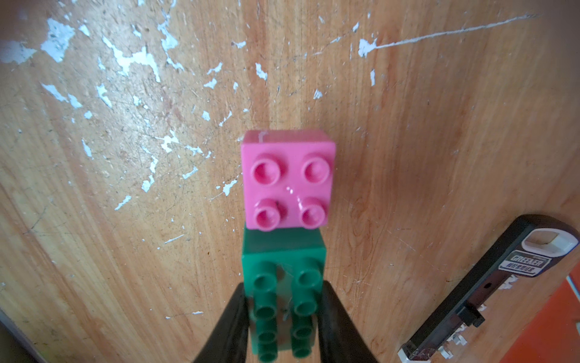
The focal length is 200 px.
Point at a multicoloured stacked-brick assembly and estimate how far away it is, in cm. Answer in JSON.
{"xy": [287, 159], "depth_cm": 6.7}
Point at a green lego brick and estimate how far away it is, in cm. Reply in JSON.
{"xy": [282, 255], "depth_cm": 7.3}
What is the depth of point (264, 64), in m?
0.141
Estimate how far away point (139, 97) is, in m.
0.140
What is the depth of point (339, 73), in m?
0.149
